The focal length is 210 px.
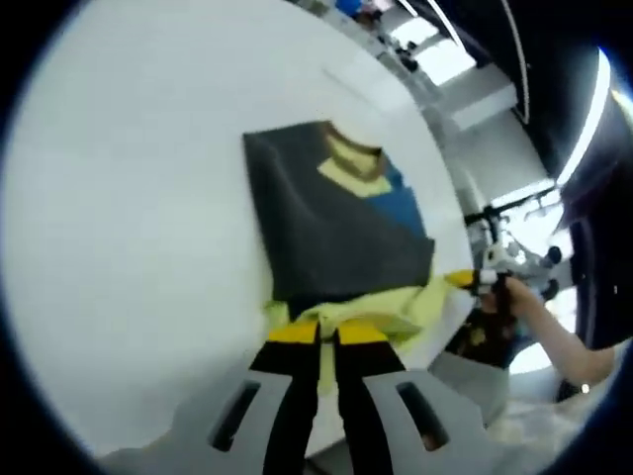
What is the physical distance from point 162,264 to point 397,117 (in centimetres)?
65.4

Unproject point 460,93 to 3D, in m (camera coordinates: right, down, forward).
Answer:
(2.649, -2.696, 2.783)

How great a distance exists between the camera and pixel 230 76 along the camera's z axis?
0.18 m

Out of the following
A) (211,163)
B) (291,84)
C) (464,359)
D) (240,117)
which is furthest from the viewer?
(464,359)

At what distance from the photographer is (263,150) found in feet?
0.59

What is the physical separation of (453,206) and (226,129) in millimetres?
765

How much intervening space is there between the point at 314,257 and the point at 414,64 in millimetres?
3206

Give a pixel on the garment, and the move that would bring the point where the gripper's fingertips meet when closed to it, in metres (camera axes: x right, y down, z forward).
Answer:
(335, 233), offset (0.014, -0.049, 0.085)

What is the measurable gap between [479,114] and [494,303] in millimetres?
4412

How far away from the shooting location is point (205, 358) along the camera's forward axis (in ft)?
0.35

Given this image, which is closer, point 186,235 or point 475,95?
point 186,235

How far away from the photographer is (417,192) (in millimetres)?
435

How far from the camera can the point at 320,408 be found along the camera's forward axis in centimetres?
14.5

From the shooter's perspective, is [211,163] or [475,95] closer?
[211,163]

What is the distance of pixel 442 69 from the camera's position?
9.725 feet

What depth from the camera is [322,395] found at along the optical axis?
152mm

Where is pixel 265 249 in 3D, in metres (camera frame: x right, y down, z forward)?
(-0.047, 0.014, 0.164)

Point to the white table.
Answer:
(138, 228)

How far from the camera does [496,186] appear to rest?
121.93 inches
